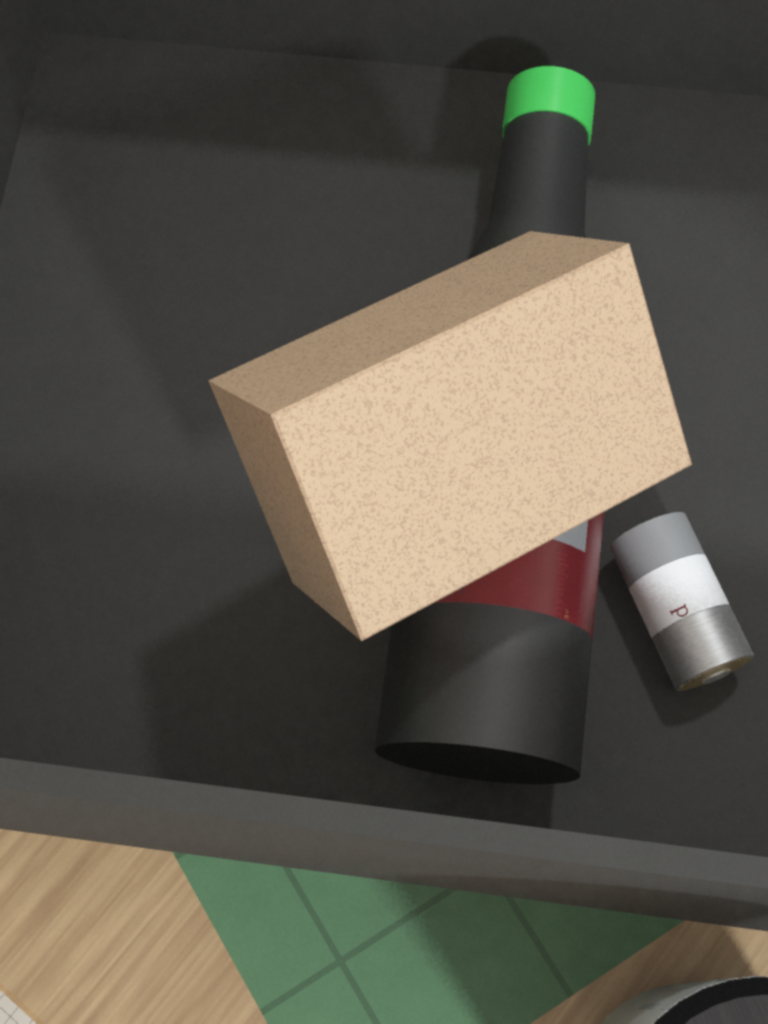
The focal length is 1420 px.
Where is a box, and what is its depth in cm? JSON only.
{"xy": [455, 425], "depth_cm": 34.7}
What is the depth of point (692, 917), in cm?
41.5
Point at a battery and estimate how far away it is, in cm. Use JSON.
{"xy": [681, 601], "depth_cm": 43.2}
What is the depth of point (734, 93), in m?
0.520
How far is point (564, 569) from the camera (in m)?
0.407
